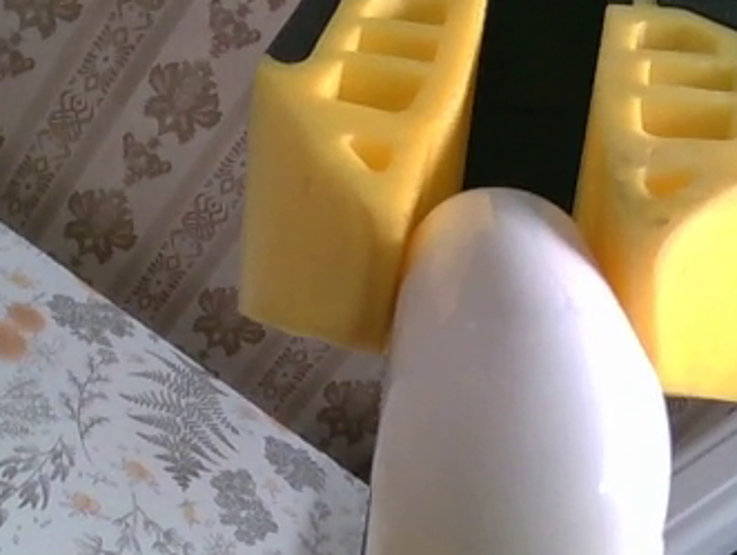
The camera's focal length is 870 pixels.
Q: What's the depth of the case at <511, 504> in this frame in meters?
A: about 0.064 m
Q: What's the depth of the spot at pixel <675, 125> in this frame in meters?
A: about 0.099 m
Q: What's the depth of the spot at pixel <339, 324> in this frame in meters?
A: about 0.091 m
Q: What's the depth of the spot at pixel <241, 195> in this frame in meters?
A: about 0.744 m
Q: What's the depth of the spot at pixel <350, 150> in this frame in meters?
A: about 0.091 m
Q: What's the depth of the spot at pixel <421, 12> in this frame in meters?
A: about 0.123 m
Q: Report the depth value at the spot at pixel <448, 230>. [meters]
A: about 0.080 m
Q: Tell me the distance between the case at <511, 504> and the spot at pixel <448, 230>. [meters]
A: about 0.027 m
